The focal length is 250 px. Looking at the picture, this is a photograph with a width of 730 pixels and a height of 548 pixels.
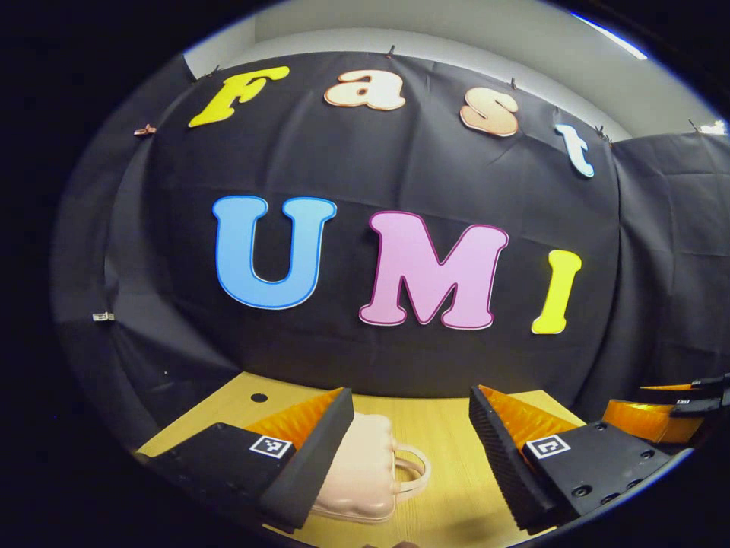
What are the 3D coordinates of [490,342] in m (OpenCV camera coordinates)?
(0.349, 0.222, 0.595)

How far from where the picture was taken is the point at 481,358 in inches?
23.85

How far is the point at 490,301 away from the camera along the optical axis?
577mm

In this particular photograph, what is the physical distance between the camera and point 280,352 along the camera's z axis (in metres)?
0.666

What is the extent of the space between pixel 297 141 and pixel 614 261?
1.142 metres

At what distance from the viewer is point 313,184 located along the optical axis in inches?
22.38

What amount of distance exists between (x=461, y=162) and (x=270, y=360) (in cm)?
85.4

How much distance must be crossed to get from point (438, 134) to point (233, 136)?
0.615 metres

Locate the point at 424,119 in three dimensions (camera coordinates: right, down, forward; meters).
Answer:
(0.140, -0.495, 0.538)

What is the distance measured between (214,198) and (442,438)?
38.44 inches

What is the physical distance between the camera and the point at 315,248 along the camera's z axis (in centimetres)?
57.6

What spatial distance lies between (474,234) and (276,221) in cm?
49.9

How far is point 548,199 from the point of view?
1.764 feet

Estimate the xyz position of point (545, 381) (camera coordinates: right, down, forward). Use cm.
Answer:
(62.3, 44.7, 60.9)

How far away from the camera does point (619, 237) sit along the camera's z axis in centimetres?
51.8

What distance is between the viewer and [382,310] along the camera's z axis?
598 mm

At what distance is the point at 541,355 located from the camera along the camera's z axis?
1.947 feet

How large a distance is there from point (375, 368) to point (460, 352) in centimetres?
24.9
